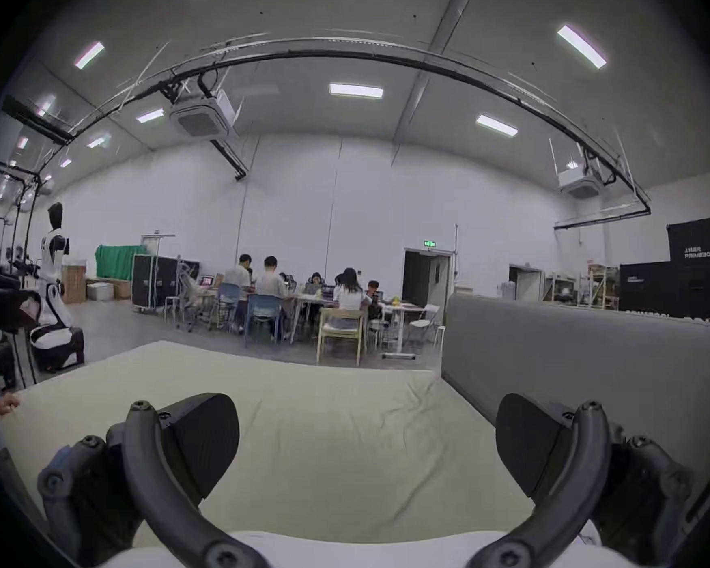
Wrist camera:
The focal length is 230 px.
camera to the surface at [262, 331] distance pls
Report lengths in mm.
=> roughly 3778 mm
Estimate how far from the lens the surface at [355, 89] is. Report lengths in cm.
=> roughly 404.0 cm
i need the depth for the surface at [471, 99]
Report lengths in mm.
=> roughly 3791 mm
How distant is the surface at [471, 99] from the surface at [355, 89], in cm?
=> roughly 270.8 cm
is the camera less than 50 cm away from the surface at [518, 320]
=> no
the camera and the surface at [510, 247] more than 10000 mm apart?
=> no
